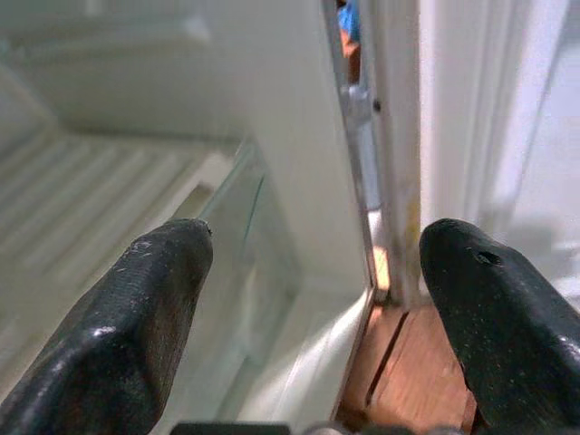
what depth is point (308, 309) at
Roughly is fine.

433 millimetres.

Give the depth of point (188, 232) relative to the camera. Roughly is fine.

87 millimetres.

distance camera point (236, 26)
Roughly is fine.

237 millimetres.

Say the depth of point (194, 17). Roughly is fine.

241 millimetres.

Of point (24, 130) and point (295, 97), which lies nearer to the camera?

Point (295, 97).

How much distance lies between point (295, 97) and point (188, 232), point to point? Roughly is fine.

203 millimetres.

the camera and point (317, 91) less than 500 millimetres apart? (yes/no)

Yes.

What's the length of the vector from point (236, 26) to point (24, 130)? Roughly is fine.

254 millimetres.

